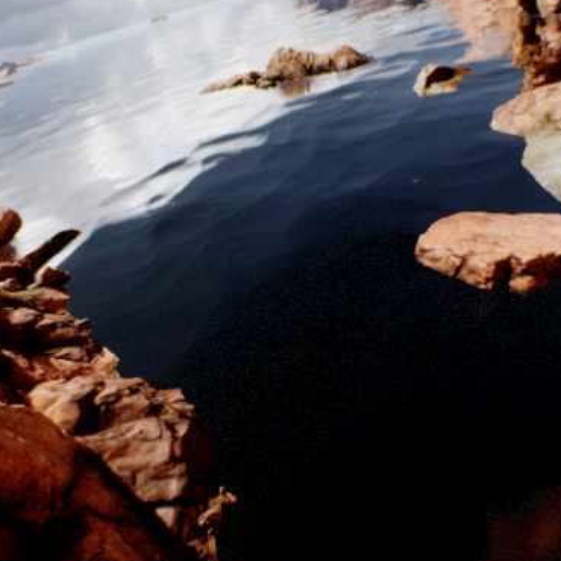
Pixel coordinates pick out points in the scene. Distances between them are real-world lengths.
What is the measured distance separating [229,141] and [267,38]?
54.4 metres

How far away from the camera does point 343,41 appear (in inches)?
2190

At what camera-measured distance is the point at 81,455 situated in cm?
870

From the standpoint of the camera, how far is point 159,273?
18.2 metres

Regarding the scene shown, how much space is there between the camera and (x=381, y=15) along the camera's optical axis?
6644cm

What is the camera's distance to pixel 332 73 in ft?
139

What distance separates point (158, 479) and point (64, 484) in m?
2.07

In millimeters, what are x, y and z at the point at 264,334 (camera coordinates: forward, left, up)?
(13649, 492, -1519)

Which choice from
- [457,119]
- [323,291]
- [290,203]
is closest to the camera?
[323,291]

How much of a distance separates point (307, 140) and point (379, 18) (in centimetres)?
4560

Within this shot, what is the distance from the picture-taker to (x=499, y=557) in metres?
7.69

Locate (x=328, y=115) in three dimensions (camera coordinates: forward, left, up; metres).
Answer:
(31.30, -2.90, 10.40)

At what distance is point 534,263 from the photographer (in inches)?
506

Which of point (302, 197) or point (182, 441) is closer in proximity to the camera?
point (182, 441)

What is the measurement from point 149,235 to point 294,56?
29.0m

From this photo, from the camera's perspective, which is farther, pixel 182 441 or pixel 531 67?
pixel 531 67

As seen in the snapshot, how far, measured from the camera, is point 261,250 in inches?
706

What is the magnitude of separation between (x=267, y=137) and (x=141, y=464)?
24.6m

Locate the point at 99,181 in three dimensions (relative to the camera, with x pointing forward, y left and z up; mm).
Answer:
(31070, 11929, 6501)

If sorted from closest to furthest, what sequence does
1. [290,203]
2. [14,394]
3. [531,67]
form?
[14,394] → [290,203] → [531,67]

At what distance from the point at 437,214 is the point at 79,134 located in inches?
1619

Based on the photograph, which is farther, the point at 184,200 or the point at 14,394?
the point at 184,200

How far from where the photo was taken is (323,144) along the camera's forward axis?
2665 cm
